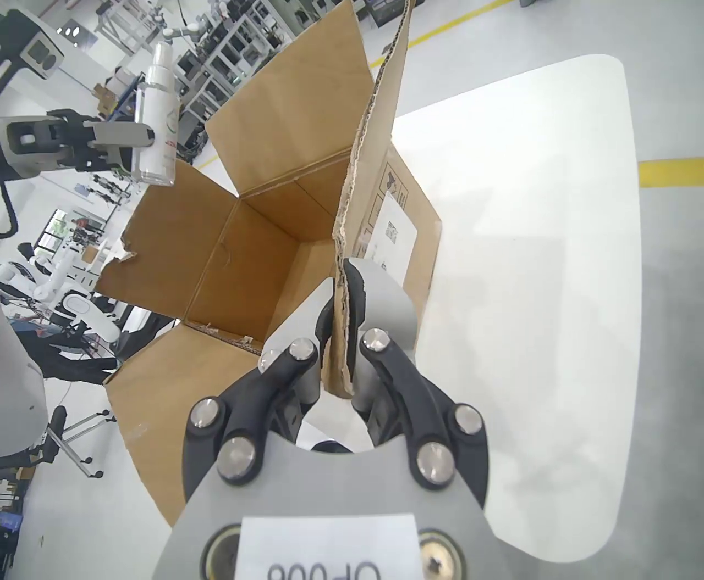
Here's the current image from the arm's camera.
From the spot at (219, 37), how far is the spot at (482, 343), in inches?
Straight line: 207.3in.
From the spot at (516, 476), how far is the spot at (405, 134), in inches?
Straight line: 20.7in.
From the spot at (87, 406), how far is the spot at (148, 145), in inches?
Straight line: 147.4in.
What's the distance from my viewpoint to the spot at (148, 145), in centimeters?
Estimated at 24.8cm.
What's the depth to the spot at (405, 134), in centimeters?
Approximately 48.6cm.
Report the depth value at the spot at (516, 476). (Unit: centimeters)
21.0cm.
